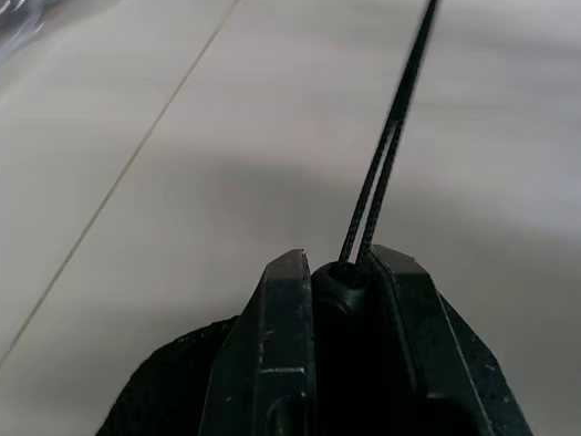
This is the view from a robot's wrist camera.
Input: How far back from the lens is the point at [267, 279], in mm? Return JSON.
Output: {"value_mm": 77}
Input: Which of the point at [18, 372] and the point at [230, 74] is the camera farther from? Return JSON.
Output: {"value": "point at [230, 74]"}
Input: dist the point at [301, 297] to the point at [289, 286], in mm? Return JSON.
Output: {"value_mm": 4}
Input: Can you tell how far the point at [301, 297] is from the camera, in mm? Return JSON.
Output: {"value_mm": 70}
